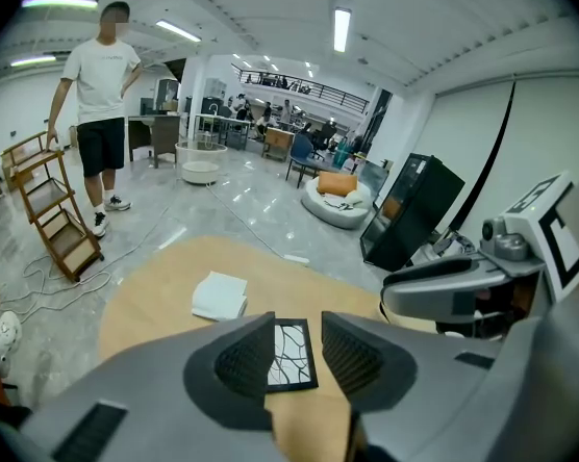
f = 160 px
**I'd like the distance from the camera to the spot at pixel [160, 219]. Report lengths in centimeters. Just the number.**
111.7

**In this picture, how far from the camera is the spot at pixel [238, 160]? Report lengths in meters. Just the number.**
3.035

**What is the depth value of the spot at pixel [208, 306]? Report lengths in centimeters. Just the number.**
28.3

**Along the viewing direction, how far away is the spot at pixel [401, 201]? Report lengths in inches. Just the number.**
42.7

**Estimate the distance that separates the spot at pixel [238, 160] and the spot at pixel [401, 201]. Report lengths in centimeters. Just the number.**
300.4

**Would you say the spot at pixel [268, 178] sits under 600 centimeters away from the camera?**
Yes

